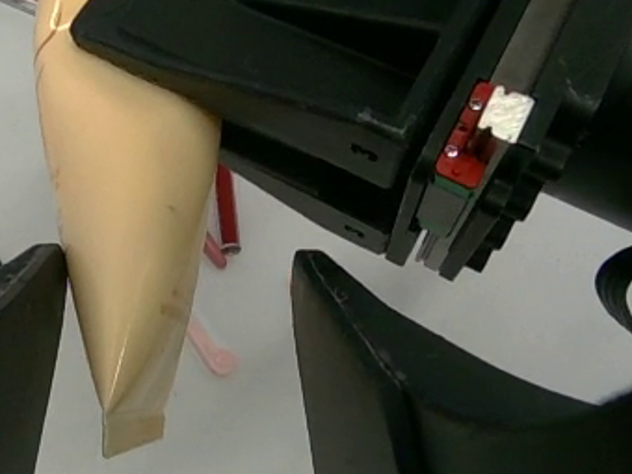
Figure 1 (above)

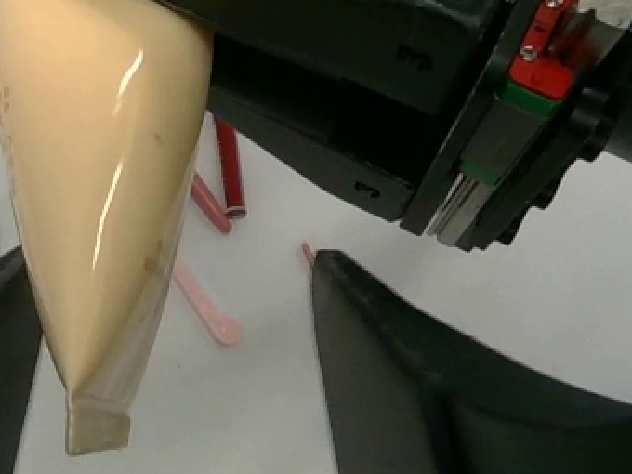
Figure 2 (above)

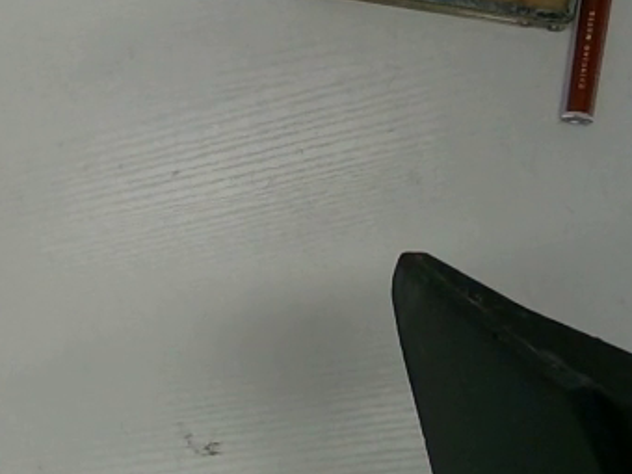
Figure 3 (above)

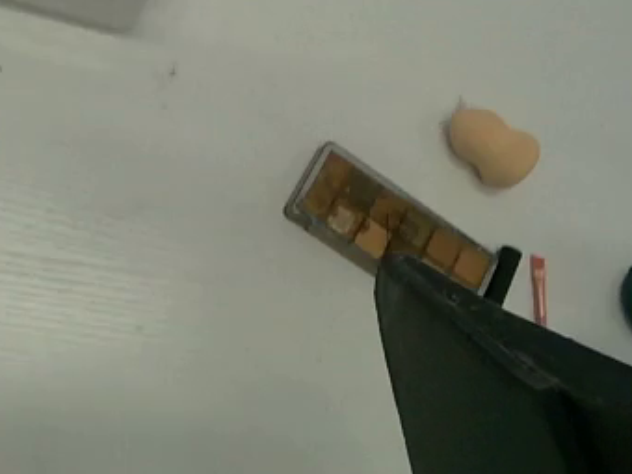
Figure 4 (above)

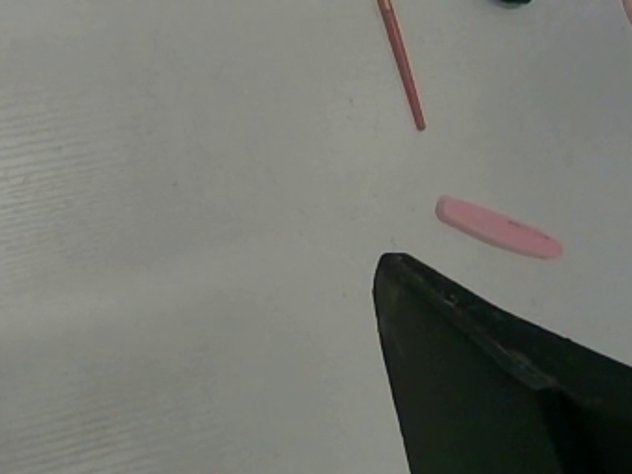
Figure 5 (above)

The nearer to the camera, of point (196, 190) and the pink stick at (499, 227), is point (196, 190).
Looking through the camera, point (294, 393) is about 354mm away.
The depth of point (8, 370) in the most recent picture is 296mm.
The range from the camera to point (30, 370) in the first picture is 119mm.
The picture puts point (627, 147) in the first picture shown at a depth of 139mm.
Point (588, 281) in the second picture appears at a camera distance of 515mm.
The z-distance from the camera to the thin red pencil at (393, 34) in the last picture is 390mm.
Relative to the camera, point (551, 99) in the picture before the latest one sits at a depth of 510mm.
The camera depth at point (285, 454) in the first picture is 410mm.
